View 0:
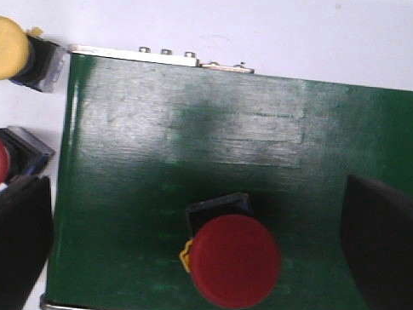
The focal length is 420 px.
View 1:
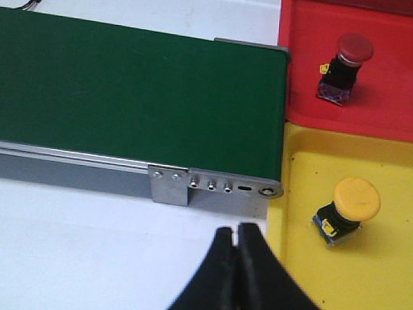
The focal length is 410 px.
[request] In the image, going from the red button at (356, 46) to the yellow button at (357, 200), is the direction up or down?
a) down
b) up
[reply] a)
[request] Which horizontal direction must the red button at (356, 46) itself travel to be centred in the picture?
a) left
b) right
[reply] a)
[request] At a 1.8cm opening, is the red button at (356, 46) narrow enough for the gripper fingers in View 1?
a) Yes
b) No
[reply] b)
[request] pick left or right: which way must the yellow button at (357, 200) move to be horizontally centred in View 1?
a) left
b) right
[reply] a)
